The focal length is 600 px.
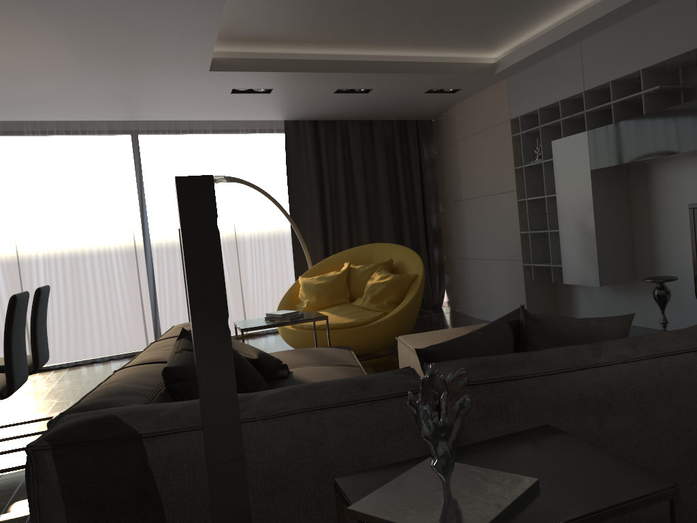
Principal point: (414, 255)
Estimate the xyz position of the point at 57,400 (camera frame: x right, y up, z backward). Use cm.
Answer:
(-292, -118, -489)

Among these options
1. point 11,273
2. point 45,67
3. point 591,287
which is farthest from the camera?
point 11,273

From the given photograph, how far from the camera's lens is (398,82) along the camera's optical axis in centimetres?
563

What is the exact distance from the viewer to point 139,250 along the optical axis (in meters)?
6.65

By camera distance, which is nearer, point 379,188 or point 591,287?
point 591,287

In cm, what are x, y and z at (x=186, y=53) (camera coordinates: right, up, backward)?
(-161, 143, -423)

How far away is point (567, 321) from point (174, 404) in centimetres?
131

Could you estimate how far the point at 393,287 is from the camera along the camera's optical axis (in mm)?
5380

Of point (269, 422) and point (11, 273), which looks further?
point (11, 273)

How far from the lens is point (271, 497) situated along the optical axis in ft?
5.11

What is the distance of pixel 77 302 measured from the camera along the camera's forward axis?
20.9 feet

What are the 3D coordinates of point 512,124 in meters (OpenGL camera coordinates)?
(0.97, 1.30, -5.92)

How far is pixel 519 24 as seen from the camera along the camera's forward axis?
4.86 m

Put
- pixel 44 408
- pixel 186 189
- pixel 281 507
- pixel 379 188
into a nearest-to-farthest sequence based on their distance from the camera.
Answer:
pixel 186 189, pixel 281 507, pixel 44 408, pixel 379 188

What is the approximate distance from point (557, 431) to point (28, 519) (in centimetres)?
245

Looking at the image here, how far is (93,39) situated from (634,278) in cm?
439

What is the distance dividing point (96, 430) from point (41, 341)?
3082 mm

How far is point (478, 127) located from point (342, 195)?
1927 mm

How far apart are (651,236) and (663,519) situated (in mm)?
3417

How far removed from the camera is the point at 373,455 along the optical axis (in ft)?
5.35

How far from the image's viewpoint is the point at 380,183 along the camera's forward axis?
7.60 m

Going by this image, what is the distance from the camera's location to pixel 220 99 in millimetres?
5660

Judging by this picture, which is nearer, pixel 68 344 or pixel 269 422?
pixel 269 422
